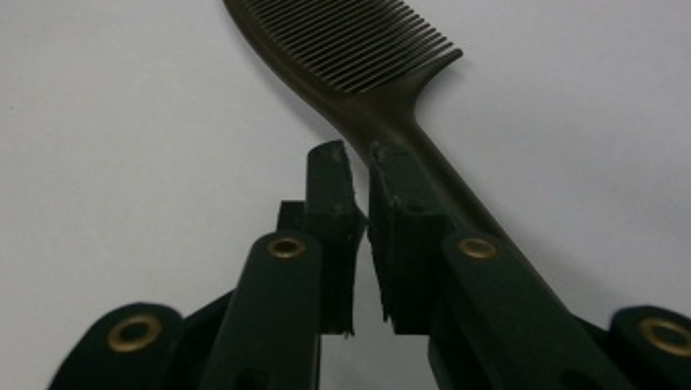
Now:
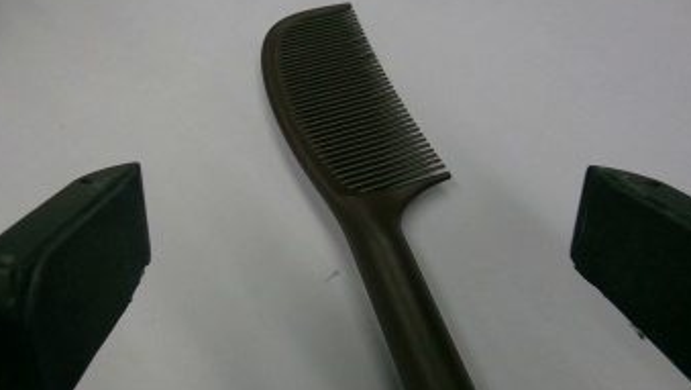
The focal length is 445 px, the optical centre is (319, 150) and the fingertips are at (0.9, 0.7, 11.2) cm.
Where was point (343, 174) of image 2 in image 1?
[335, 79]
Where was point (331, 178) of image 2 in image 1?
[322, 86]
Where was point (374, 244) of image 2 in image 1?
[385, 144]
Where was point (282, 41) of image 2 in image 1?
out of view
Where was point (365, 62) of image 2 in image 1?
out of view
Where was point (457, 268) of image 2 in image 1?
[491, 152]
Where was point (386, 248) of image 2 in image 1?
[401, 145]
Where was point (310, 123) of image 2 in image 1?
[285, 33]
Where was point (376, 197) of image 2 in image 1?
[379, 93]
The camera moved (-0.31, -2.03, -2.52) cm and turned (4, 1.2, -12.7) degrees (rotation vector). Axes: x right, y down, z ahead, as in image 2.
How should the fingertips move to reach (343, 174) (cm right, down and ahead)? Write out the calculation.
Match in image 1: (335, 79)
Lens distortion: small
Without the rotation = (335, 79) rotated by (-4, -1.2, 12.7) degrees = (337, 115)
Shift in y = 115 - 174 = -59 px
Pixels from centre = 115 - 150 = -35 px
Depth = (focal length · move down - pixels from centre · move ahead) / shift = (445 · (-2.03) - (-35) · (-2.52)) / (-59) = (-903.35 - 88.2) / (-59) = -991.55 / (-59) = 16.8 cm
Right of the camera = (x - centre x) · depth / focal length = (343 - 319) · 16.8 / 445 = 0.9 cm
Down from the camera = (y - centre y) · depth / focal length = (174 - 150) · 16.8 / 445 = 0.9 cm
Offset = (right, down, depth) - fingertips = (0.9, 0.9, 16.8) - (0.9, 0.7, 11.2) = (0.0, 0.2, 5.6) cm
If I closed now, would that point be between the fingertips? no
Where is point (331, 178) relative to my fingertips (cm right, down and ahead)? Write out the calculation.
Match in image 1: (322, 86)
Lens distortion: small
Without the rotation = (322, 86) rotated by (-4, -1.2, 12.7) degrees = (323, 118)
Shift in y = 118 - 178 = -60 px
Pixels from centre = 118 - 150 = -32 px
Depth = (focal length · move down - pixels from centre · move ahead) / shift = (445 · (-2.03) - (-32) · (-2.52)) / (-60) = (-903.35 - 80.64) / (-60) = -983.99 / (-60) = 16.4 cm
Right of the camera = (x - centre x) · depth / focal length = (331 - 319) · 16.4 / 445 = 0.4 cm
Down from the camera = (y - centre y) · depth / focal length = (178 - 150) · 16.4 / 445 = 1.0 cm
Offset = (right, down, depth) - fingertips = (0.4, 1.0, 16.4) - (0.9, 0.7, 11.2) = (-0.5, 0.3, 5.2) cm
If I closed now, would that point be between the fingertips? no
